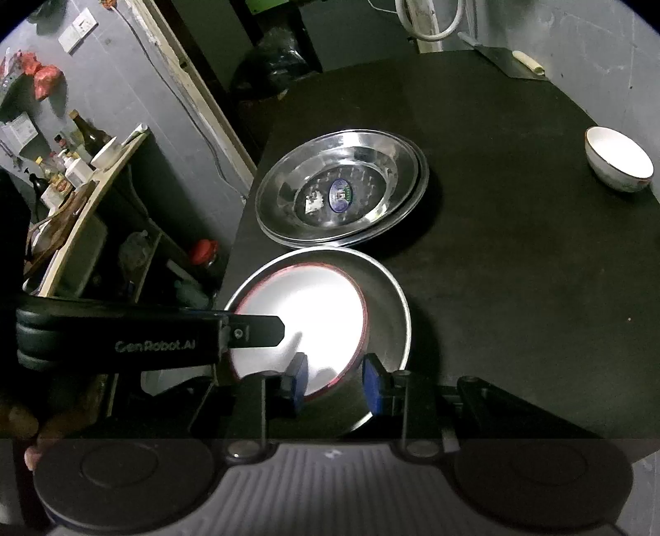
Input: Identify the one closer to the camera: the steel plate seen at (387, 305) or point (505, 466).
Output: Point (505, 466), by the look of it.
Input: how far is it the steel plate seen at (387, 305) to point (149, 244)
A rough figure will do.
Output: Best guess: 1232 mm.
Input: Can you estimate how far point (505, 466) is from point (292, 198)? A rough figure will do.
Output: My estimate is 307 mm.
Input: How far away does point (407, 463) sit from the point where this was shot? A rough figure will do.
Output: Approximately 51 mm.
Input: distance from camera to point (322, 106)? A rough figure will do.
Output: 450 mm.
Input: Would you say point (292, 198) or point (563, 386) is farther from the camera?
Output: The farther one is point (292, 198).
